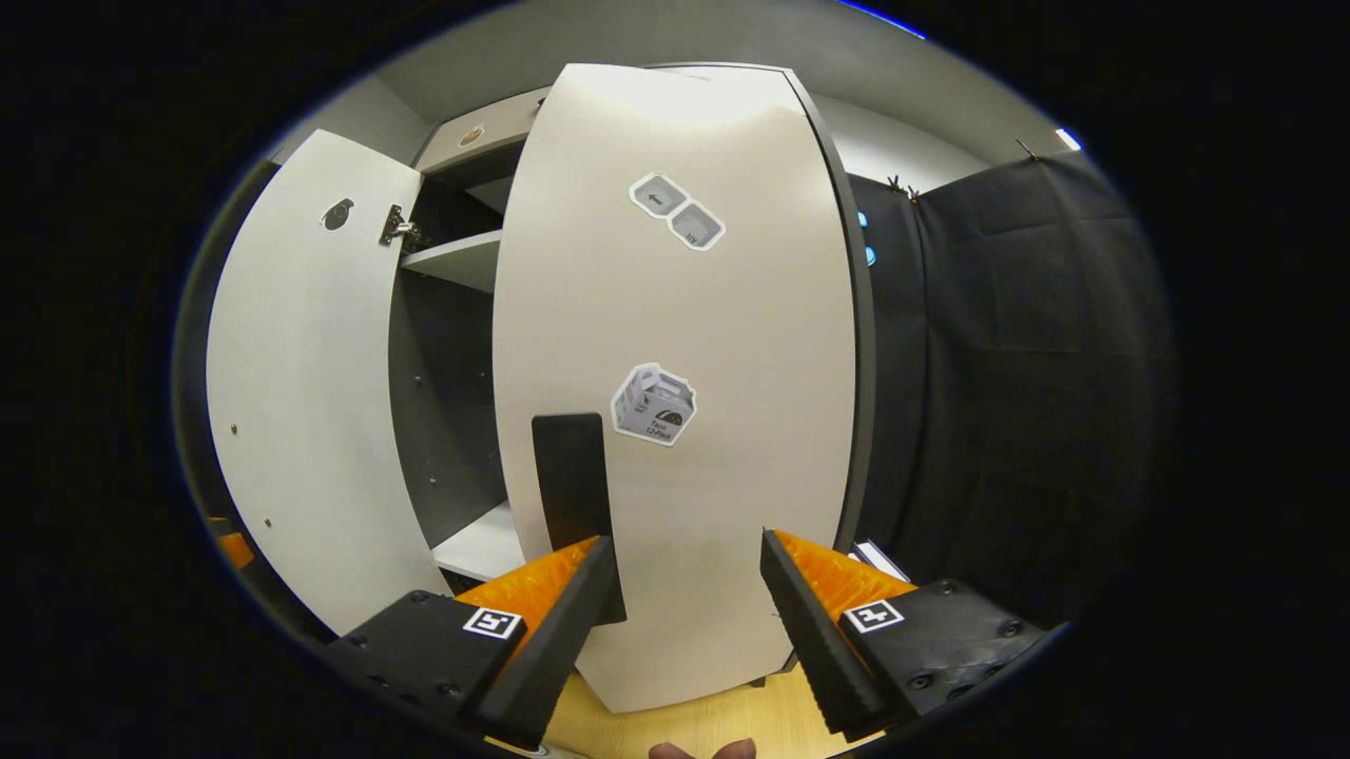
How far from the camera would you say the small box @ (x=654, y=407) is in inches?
9.8
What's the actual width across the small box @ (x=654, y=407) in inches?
2.3
